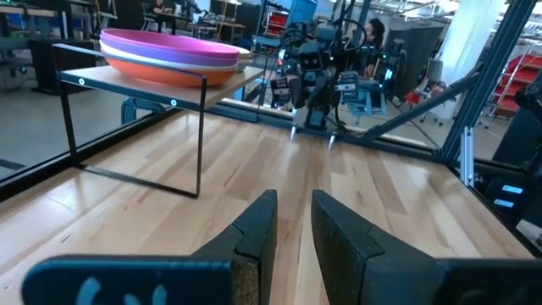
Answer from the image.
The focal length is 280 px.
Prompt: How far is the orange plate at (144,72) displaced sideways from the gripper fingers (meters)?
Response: left 0.173 m

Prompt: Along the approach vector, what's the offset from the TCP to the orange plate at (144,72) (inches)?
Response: 10.3 in

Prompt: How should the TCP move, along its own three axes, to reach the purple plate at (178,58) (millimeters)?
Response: left 130 mm, up 53 mm and forward 266 mm

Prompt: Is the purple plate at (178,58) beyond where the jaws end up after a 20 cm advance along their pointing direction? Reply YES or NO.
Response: YES

